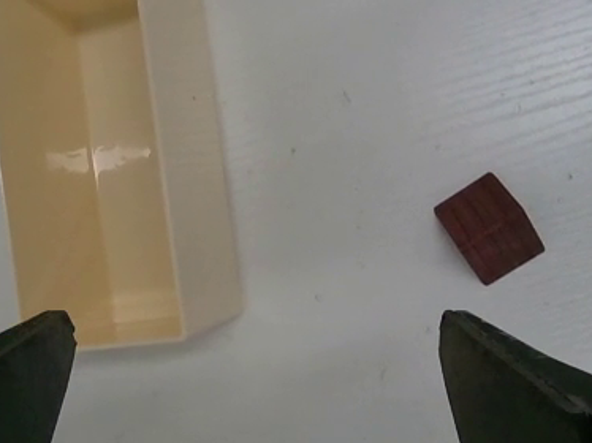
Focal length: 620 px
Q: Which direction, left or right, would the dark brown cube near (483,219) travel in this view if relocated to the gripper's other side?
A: Left.
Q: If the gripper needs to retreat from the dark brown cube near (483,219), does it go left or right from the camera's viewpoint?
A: Left.
